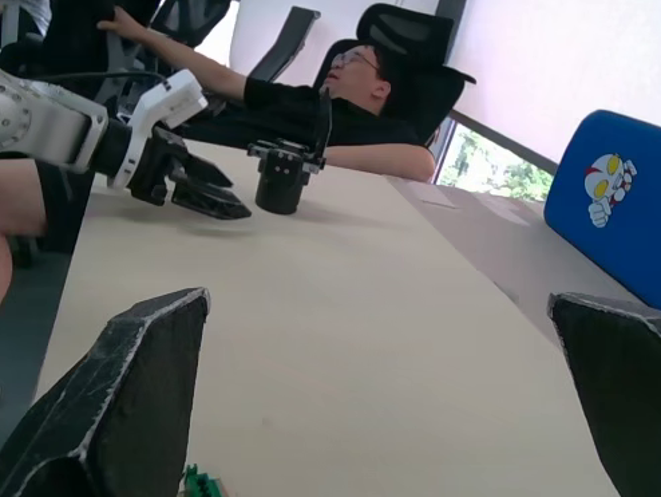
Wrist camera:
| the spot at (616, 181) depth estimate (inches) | 26.9 |
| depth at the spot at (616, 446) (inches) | 3.3 |
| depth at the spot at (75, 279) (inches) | 14.3 |
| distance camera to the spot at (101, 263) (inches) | 15.3 |
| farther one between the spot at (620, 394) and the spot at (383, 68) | spot at (383, 68) |
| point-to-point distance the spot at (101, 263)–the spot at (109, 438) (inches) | 14.0 |
